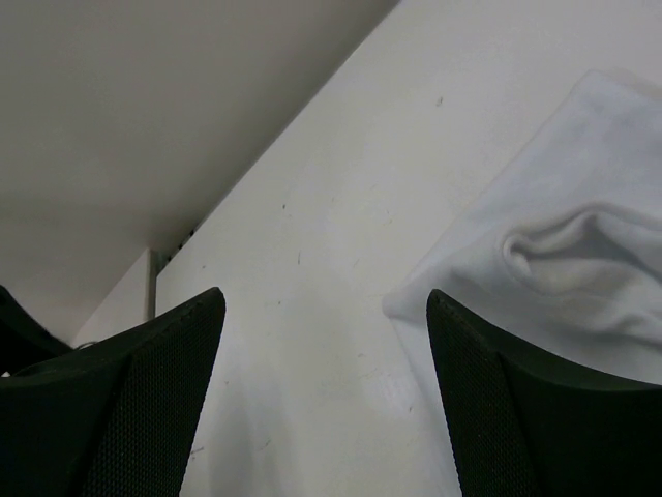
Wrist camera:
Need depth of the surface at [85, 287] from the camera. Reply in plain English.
From the lens, the surface at [85, 287] is about 61.6 centimeters away.
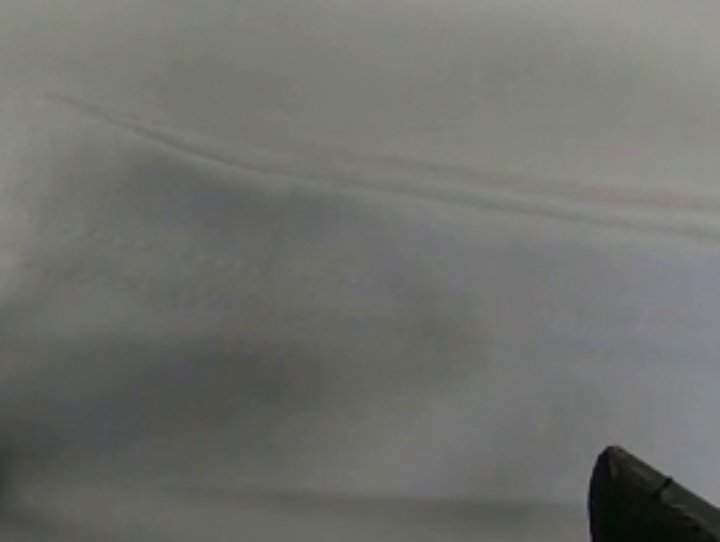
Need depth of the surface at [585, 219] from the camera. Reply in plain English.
From the lens, the surface at [585, 219] is about 17.7 centimeters away.
